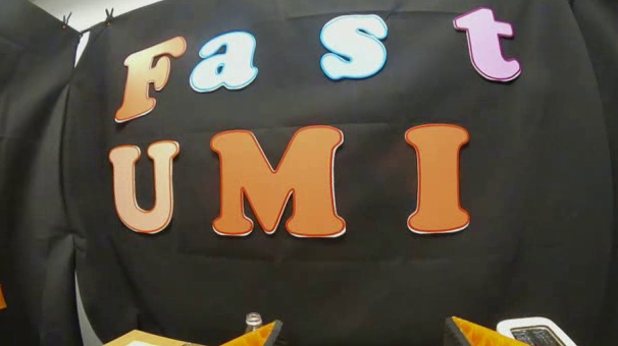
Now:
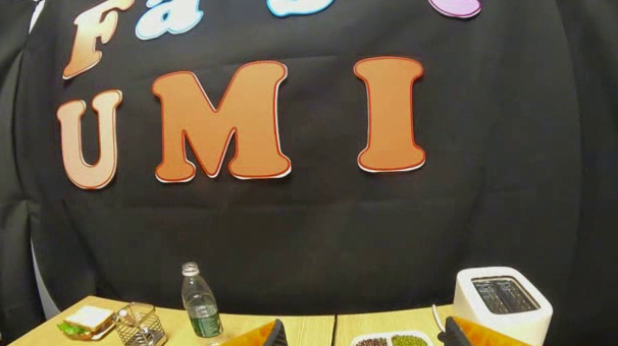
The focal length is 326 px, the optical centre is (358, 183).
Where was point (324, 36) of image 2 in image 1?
[376, 101]
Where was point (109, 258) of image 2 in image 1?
[158, 297]
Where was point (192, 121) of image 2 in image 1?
[250, 179]
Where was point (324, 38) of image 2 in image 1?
[376, 103]
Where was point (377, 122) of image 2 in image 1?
[426, 187]
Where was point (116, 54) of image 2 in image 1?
[171, 103]
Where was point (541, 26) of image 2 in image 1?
[575, 84]
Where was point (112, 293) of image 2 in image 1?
[158, 329]
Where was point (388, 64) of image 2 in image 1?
[436, 131]
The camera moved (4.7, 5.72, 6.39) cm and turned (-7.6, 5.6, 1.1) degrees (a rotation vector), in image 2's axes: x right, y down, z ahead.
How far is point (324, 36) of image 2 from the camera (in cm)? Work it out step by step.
In image 1: (376, 101)
Lens distortion: too large to triangulate
Depth ≈ 69.7 cm
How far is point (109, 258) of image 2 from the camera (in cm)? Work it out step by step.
In image 1: (158, 297)
Lens distortion: too large to triangulate
Depth ≈ 69.7 cm
